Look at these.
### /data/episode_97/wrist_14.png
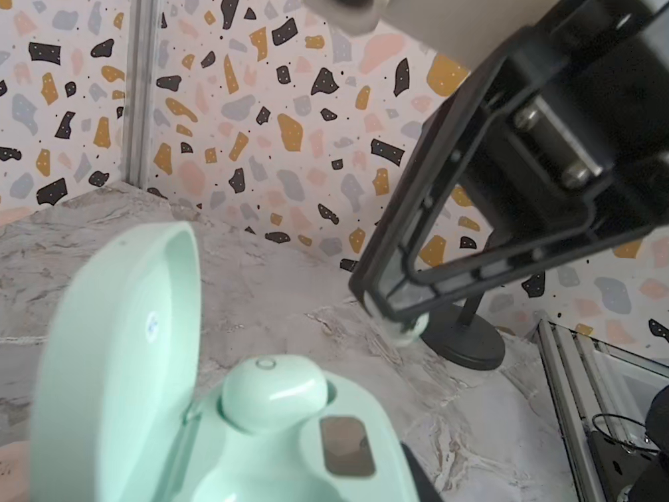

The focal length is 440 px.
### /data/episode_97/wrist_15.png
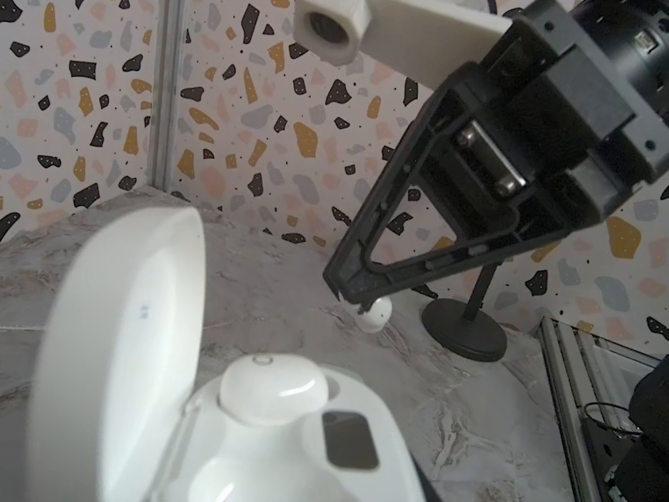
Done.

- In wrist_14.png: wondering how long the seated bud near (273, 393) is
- 2 cm
